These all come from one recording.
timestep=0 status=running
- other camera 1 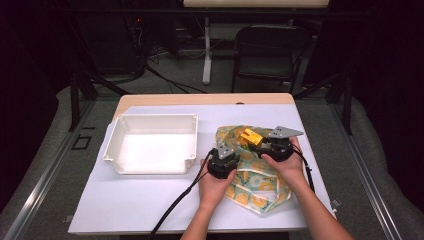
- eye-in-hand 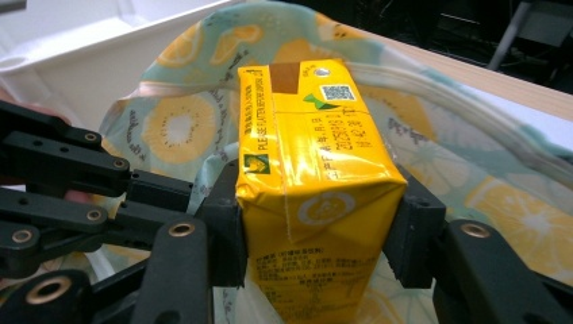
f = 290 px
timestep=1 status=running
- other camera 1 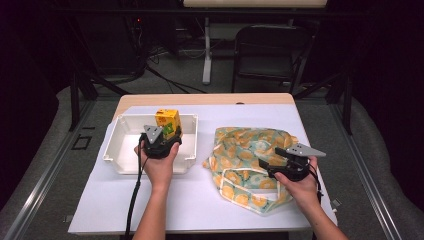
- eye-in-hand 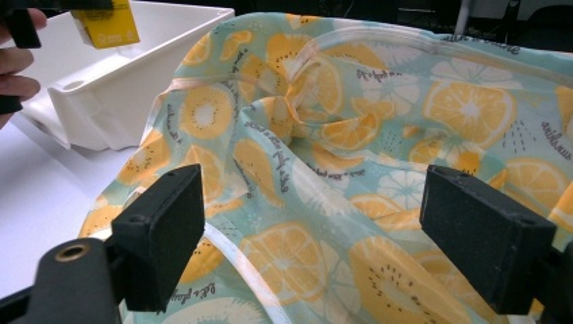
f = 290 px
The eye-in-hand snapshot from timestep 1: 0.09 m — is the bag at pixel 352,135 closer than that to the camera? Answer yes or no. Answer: No.
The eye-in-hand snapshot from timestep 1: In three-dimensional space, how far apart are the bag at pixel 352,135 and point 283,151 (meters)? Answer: Roughly 0.090 m.
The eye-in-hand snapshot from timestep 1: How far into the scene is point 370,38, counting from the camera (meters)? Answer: Roughly 0.161 m.
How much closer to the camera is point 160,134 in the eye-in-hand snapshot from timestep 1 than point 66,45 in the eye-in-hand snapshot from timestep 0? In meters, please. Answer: 0.148 m.
